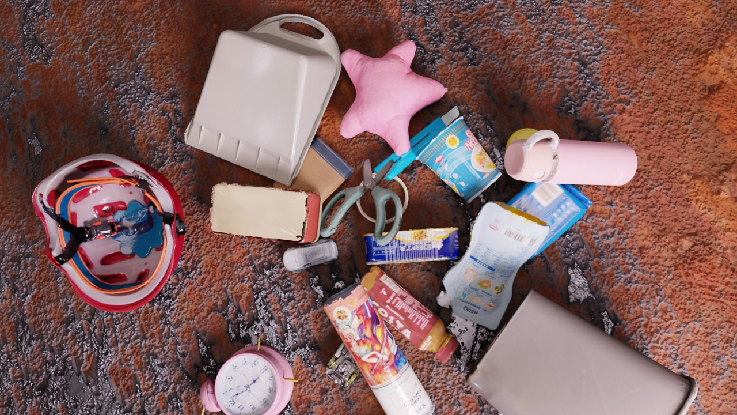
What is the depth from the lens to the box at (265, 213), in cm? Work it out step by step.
Edge pixels: (211, 207), (320, 218)
True span across the line of sight ≈ 17.3 cm
Apparent span = √((320 - 211)² + (218 - 207)²) = 110 px
Focal length ≈ 530 px
Distance from the camera = focal length · true span / apparent span = 530 · 17.3 / 110 = 83.4 cm
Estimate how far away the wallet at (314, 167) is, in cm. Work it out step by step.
Edge pixels: (318, 136), (274, 185)
True span across the line of sight ≈ 11.0 cm
Apparent span = √((318 - 274)² + (185 - 136)²) = 66 px
Distance from the camera = focal length · true span / apparent span = 530 · 11.0 / 66 = 88.3 cm
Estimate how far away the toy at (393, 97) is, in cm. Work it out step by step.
Edge pixels: (400, 43), (400, 155)
True span across the line of sight ≈ 18.3 cm
Apparent span = 155 - 43 = 112 px
Distance from the camera = focal length · true span / apparent span = 530 · 18.3 / 112 = 86.6 cm
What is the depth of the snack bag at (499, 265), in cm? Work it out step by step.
Edge pixels: (522, 211), (463, 318)
True span across the line of sight ≈ 18.2 cm
Apparent span = √((522 - 463)² + (318 - 211)²) = 122 px
Distance from the camera = focal length · true span / apparent span = 530 · 18.2 / 122 = 79.1 cm
